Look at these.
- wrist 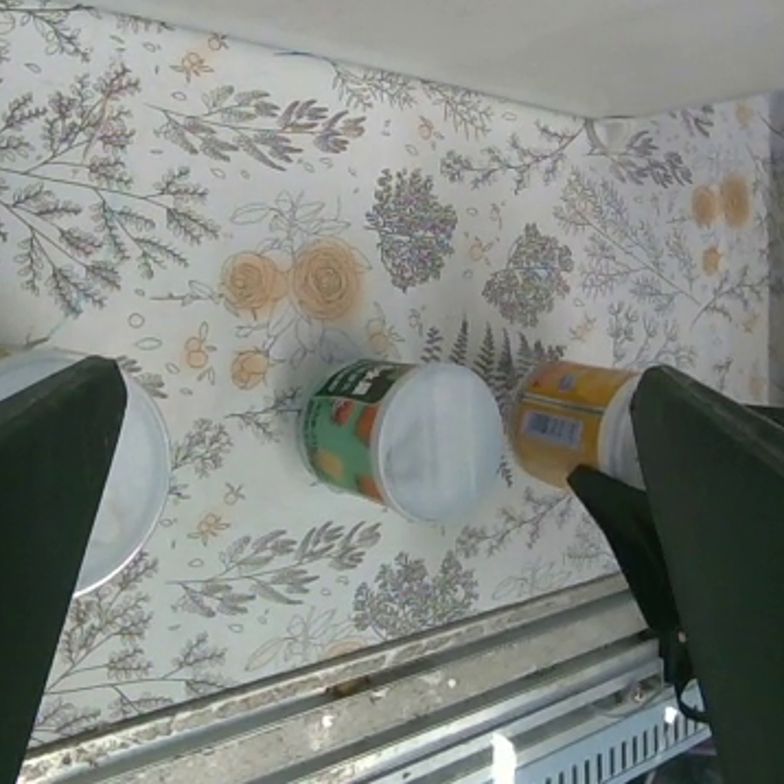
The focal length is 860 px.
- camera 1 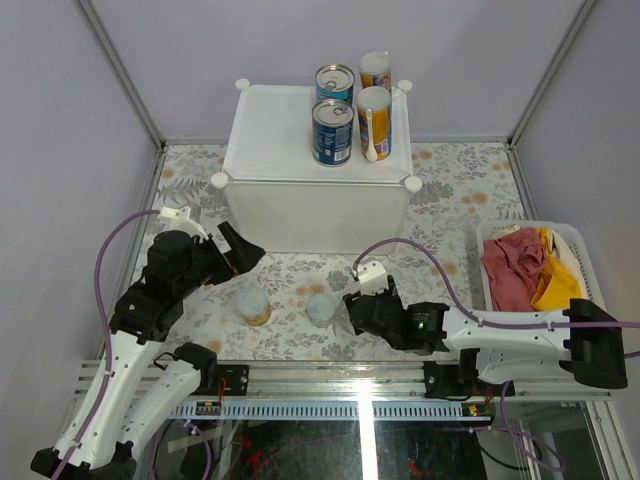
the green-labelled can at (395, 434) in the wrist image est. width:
2.5 inches
